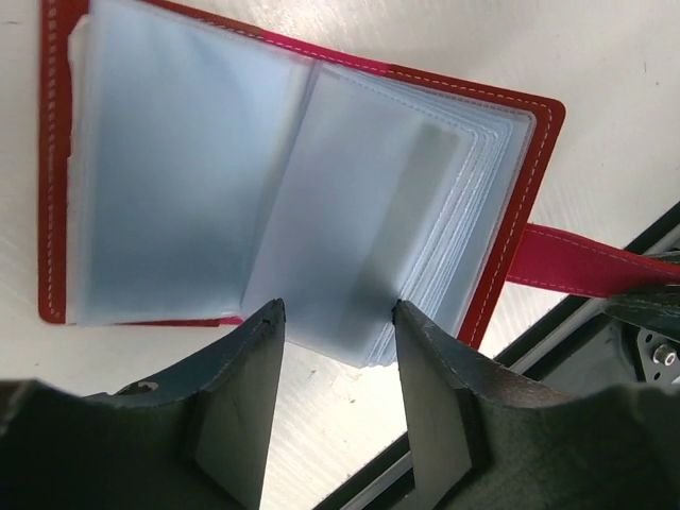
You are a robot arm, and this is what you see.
Q1. Which side of the photo is the wallet not on, left or right?
A1. Right

Q2. Suppose the image is cut in two down the middle and only the left piece is saved. Is the wallet in the saved piece?
A2. Yes

